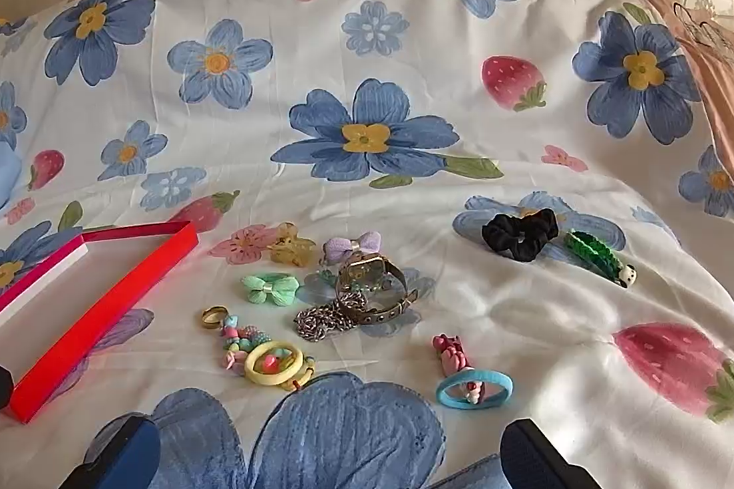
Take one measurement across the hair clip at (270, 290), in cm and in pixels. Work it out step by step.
Actual size ~ 3.9 cm
Edges: (248, 290), (296, 290)
Apparent size = 296 - 248 = 48 px
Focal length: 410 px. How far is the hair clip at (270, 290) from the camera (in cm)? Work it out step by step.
Distance = focal length * actual size / apparent size = 410 * 3.9 / 48 = 33.3 cm
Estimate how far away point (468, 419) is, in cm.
20.5
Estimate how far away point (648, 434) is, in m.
0.168
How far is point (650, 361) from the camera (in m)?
0.213
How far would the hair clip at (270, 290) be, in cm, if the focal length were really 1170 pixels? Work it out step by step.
Distance = focal length * actual size / apparent size = 1170 * 3.9 / 48 = 95.1 cm
